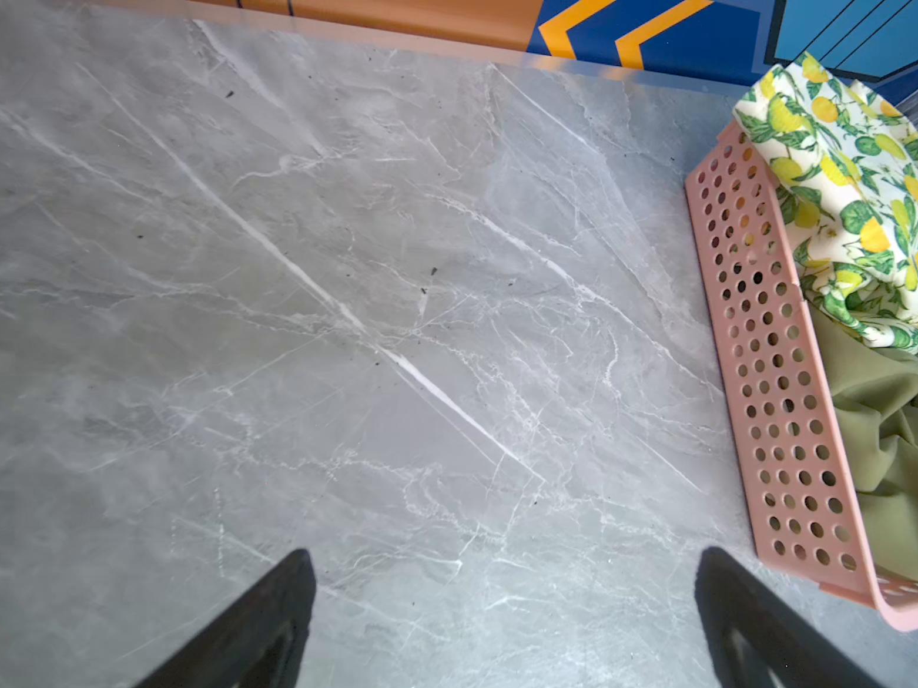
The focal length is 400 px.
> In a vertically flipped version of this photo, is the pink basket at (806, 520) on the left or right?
Right.
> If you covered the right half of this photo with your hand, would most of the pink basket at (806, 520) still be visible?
No.
